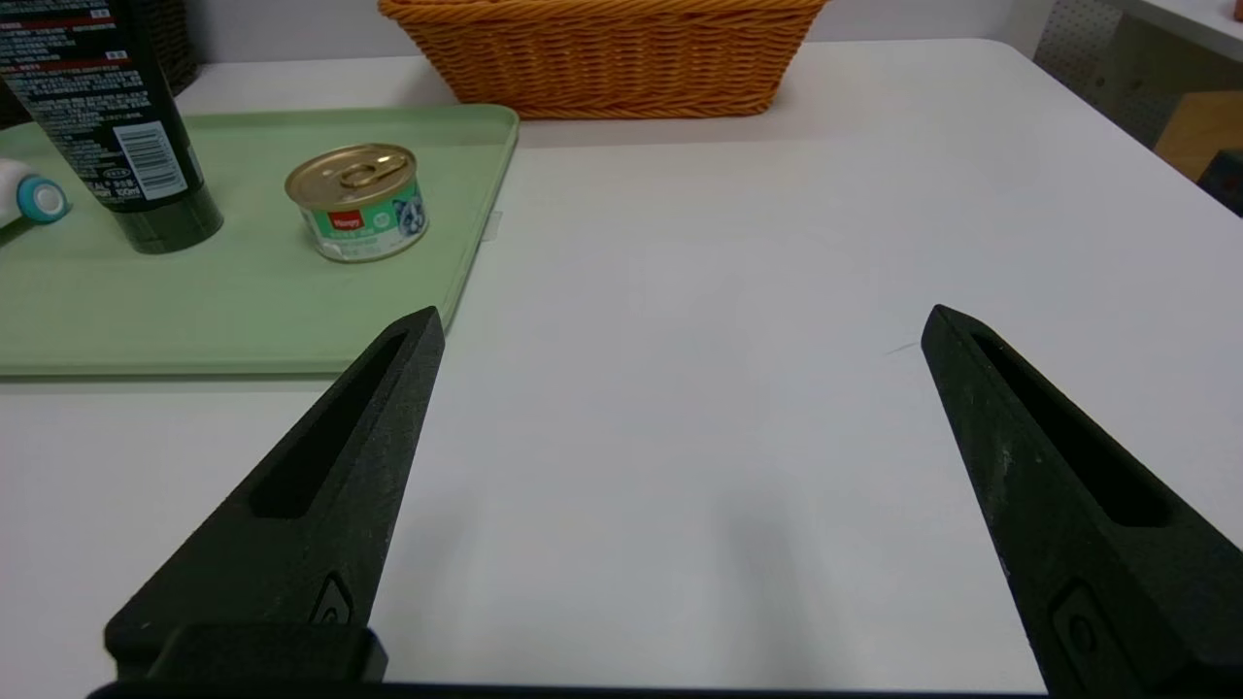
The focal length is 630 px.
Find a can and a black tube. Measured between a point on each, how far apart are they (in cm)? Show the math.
Can: pixel (352, 187), depth ≈ 31.3 cm
Black tube: pixel (80, 69), depth ≈ 28.7 cm
Offset across the image ≈ 12.4 cm
Depth offset = 31.3 - 28.7 = 2.6 cm
Distance = sqrt(offset across the image^2 + depth offset^2) = sqrt(12.4^2 + 2.6^2) = 12.7 cm
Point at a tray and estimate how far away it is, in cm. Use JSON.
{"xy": [230, 307], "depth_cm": 30.0}
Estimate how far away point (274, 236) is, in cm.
34.6
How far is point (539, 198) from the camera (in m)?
0.37
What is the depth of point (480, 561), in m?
0.20
